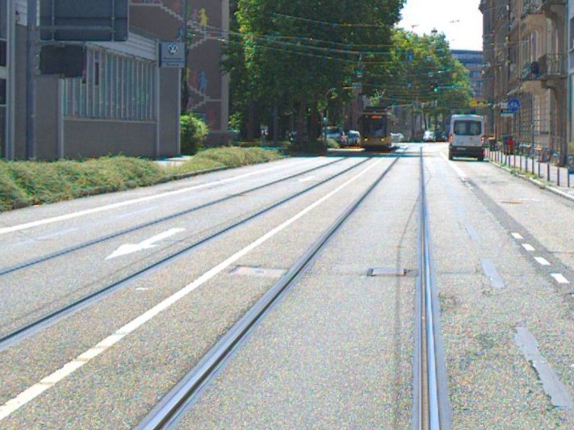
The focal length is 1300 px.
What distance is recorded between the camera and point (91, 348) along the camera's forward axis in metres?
9.48

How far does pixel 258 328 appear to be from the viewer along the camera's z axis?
10.8 meters

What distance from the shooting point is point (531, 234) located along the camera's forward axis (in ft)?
66.7

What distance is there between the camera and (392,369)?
8.77 meters

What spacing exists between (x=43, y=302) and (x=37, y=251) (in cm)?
525

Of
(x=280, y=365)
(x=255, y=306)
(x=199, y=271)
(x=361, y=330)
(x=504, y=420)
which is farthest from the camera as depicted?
(x=199, y=271)

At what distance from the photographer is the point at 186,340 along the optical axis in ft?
32.8

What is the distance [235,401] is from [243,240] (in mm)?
11015

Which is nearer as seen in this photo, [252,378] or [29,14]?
[252,378]

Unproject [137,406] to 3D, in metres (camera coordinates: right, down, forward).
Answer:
(-0.83, 1.03, 7.63)

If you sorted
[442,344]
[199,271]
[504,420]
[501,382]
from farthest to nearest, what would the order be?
[199,271], [442,344], [501,382], [504,420]

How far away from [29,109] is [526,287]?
108 feet

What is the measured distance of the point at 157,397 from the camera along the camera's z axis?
7873 millimetres

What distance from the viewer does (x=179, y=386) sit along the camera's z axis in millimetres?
8234

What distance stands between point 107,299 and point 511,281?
4419mm

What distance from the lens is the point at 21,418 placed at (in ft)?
23.9

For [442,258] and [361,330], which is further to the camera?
[442,258]

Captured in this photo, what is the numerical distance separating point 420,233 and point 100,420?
13.8 metres

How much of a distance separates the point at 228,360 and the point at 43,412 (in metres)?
2.02

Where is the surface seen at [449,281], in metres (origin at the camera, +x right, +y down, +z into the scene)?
(1.72, 0.67, 13.85)

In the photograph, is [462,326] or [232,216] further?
[232,216]

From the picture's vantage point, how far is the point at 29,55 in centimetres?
4410

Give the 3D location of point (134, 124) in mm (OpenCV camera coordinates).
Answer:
(-7012, -4017, 61941)
